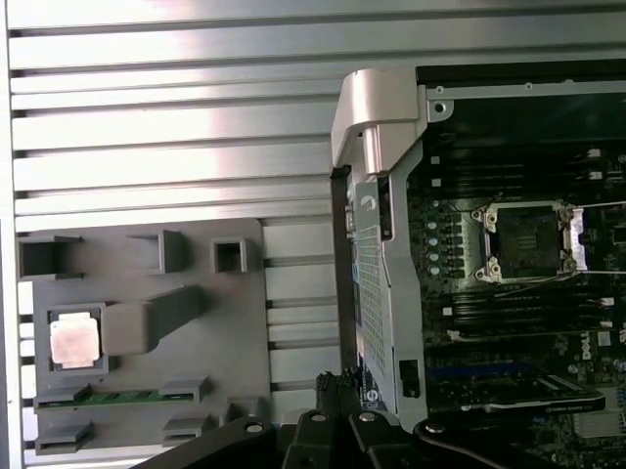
Is the gap between the camera and the cpu located at (75, 341) smaller than 32 inches? Answer: Yes.
How far does the camera sit from the thin green memory stick located at (109, 397), in inches? Don't use digits. Answer: Fourteen inches.
From the camera's point of view, which is nearer: point (485, 49) or point (468, 94)? Answer: Point (468, 94).
How far is point (460, 107) from where the picture was taken, in inches? Don't use digits. Answer: Nine inches.
Point (71, 416): less than 25 inches from camera? Answer: Yes.
